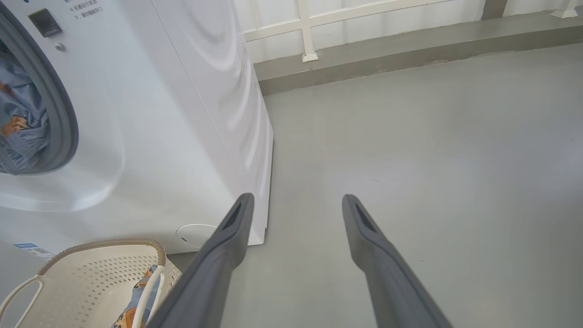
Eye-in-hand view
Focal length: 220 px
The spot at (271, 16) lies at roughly nine hundred sixty-seven millimetres from the camera.
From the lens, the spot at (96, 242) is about four hundred twenty-seven millimetres away.
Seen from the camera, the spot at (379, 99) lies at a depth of eight hundred thirty-two millimetres.
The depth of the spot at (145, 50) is two hundred ten millimetres.
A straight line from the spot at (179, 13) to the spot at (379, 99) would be seven hundred forty-seven millimetres long.
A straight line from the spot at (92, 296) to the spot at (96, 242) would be one hundred sixty-one millimetres long.
